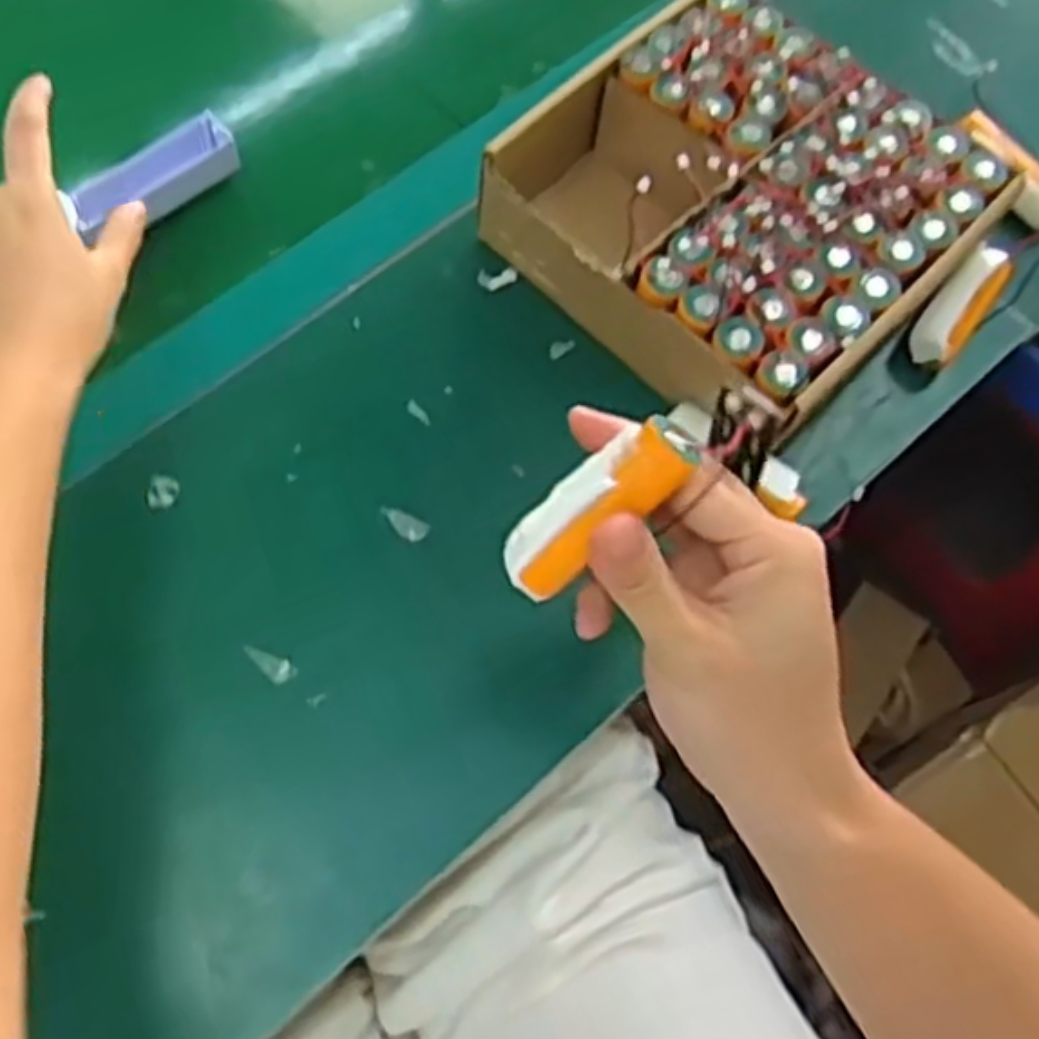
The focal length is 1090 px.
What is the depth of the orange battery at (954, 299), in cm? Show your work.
Edges: (1004, 250), (915, 365)
True size ≈ 7.3 cm
Size in the image = √((1004 − 915)² + (365 − 250)²) = 145 px
Depth = focal length × true size / size in the image = 1090 × 7.3 / 145 = 54.9 cm
